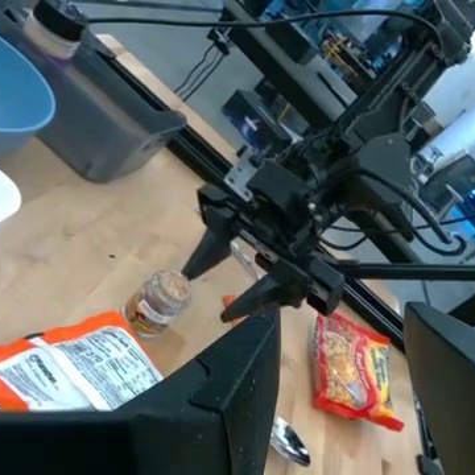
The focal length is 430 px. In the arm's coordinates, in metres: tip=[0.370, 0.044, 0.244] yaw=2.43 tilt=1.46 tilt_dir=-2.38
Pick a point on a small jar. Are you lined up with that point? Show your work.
Small jar: at (157, 304)
Spot straight below the gripper: below the image
Gap right in the image ≈ 0.002 m
Gap up in the image ≈ 0.197 m
Image right, in the arm's axes = (cos(yaw), sin(yaw)) = (cos(2.43), sin(2.43)) = (-0.757, 0.653)
Image up, in the arm's axes = (-sin(yaw), cos(yaw)) = (-0.653, -0.757)
Move = gap right × image right + gap up × image up = 0.002 × (-0.757, 0.653) + 0.197 × (-0.653, -0.757) = (-0.130, -0.148) m
Target = tip + move = (0.370, 0.044) + (-0.130, -0.148) = (0.240, -0.104) m
Distance to move = √((-0.130)² + (-0.148)²) = 0.197 m
Lined up (within 0.02 m)? 0.197 ≥ 0.02, so no
